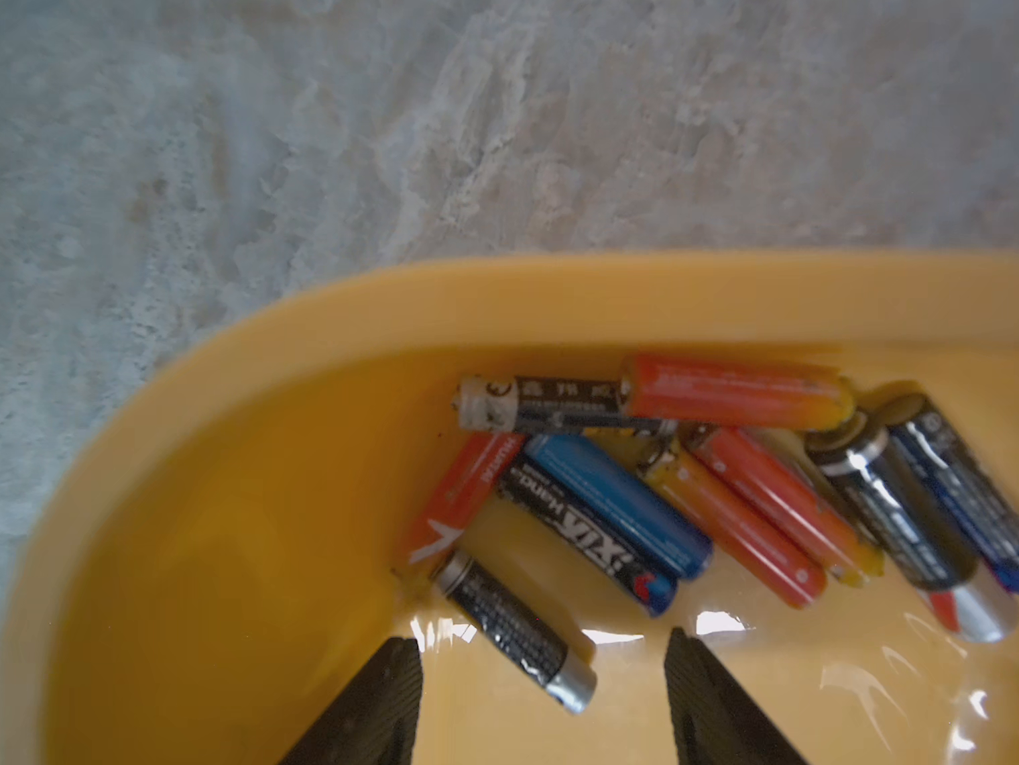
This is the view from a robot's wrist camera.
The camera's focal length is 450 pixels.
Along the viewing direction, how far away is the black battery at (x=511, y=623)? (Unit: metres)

0.099

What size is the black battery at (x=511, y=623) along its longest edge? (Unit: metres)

0.044

